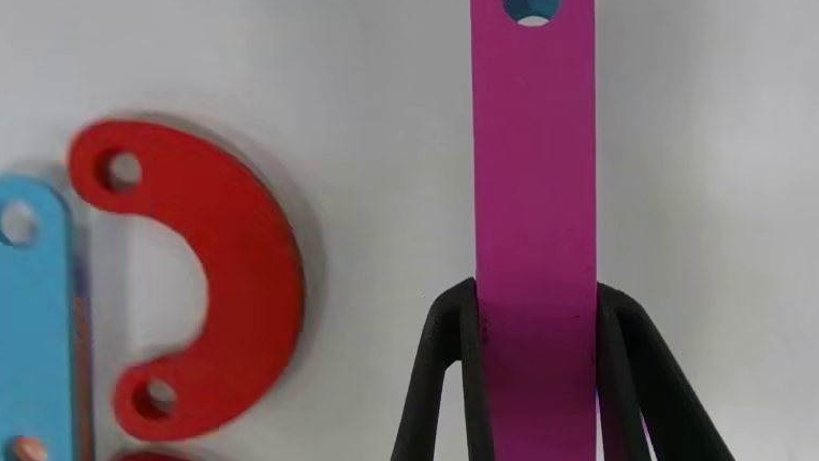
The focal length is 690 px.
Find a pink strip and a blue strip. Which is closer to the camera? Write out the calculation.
Pink strip: pixel (535, 170), depth ≈ 11.0 cm
Blue strip: pixel (27, 431), depth ≈ 15.2 cm
Depths: 11.0 < 15.2
Closer to the camera: pink strip
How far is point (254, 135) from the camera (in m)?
0.154
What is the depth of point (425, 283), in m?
0.162
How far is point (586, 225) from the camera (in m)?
0.112
